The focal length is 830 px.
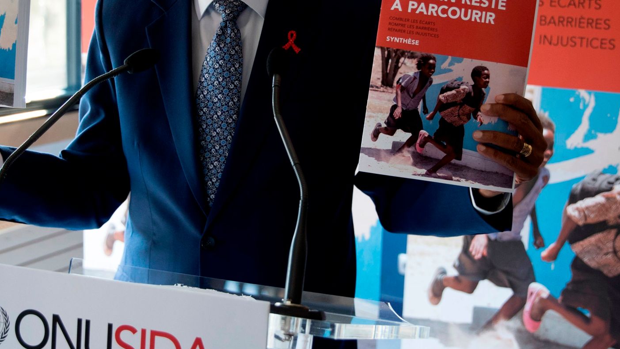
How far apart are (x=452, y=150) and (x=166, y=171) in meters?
0.52

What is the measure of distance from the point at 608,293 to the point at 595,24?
911mm

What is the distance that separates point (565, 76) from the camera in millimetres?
2669

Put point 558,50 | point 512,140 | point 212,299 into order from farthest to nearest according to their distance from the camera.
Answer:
1. point 558,50
2. point 512,140
3. point 212,299

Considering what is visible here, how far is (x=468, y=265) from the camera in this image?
301cm

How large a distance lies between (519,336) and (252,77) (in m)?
1.96

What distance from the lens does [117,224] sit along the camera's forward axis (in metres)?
3.25

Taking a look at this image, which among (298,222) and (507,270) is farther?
(507,270)

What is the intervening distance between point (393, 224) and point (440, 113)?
0.39 metres

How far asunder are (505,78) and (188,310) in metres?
0.60

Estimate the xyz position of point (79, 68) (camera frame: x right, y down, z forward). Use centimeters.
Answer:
(-121, -56, 429)

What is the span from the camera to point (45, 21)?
4234 mm

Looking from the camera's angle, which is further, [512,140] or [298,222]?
[512,140]

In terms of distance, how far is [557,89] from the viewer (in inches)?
106

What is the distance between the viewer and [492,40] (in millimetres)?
1190

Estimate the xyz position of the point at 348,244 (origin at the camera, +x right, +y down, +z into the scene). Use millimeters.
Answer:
(70, 128, 1525)

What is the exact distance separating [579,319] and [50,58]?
2.89m

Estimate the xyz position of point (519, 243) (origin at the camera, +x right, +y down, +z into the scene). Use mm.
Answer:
(729, 240, 2928)

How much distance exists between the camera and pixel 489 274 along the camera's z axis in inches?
118

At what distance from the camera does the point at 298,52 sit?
146 centimetres

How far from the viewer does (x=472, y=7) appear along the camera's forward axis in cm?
119

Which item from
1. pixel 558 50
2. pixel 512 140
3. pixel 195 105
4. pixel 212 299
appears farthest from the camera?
pixel 558 50

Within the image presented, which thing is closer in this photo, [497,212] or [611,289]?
[497,212]
